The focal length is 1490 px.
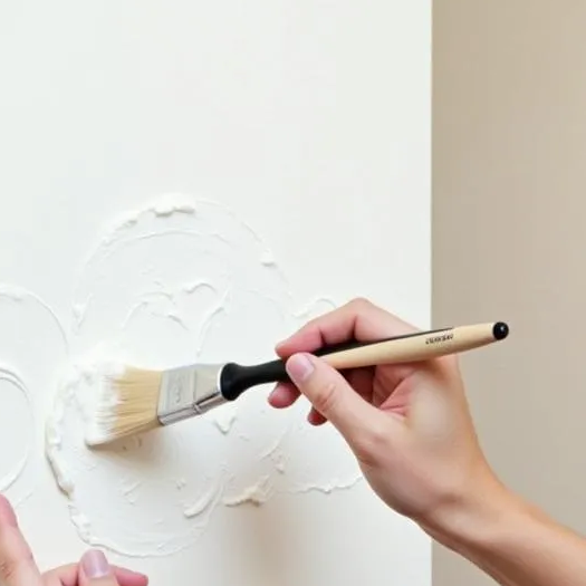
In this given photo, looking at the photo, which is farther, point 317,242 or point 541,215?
point 541,215

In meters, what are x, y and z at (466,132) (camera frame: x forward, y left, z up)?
(1.51, -0.17, 0.16)

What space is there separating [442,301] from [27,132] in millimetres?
633

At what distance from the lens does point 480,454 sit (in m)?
1.08

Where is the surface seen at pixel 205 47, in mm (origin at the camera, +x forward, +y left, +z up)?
(1101, 64, 180)

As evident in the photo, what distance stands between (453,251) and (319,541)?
47 centimetres

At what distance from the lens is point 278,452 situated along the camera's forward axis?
1.13 metres

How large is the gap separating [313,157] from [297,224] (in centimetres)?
5

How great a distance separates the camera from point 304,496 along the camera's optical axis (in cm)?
115

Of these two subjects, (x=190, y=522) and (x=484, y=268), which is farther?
(x=484, y=268)

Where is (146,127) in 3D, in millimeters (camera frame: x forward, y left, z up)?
(1076, 105, 119)

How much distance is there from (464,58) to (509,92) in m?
0.07

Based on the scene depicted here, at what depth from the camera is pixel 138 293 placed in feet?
3.52

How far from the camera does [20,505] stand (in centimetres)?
101

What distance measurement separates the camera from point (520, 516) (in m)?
1.07

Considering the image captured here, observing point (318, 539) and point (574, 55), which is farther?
point (574, 55)

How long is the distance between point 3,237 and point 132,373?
5.2 inches

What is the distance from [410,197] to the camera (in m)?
1.21

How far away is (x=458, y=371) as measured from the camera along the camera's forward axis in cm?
108

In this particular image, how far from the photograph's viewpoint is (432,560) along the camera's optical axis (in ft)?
4.96

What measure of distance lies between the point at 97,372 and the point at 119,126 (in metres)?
0.17
